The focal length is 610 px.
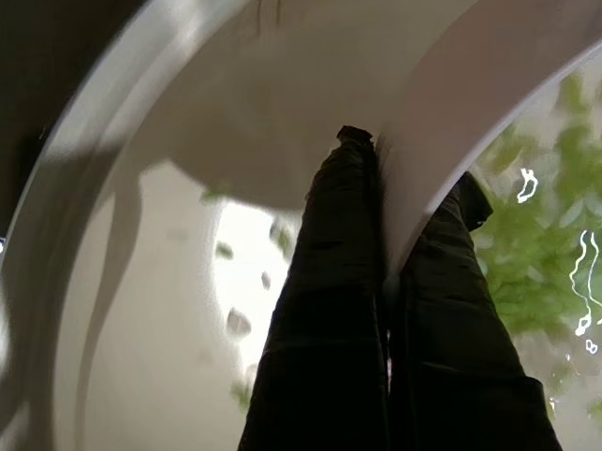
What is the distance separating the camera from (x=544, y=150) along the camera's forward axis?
6.41 inches

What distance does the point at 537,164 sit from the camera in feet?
0.537

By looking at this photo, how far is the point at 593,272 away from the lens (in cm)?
16.9

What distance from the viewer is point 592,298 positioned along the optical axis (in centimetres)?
17.2

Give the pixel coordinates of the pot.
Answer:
(158, 349)

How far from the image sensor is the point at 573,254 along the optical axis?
0.550ft
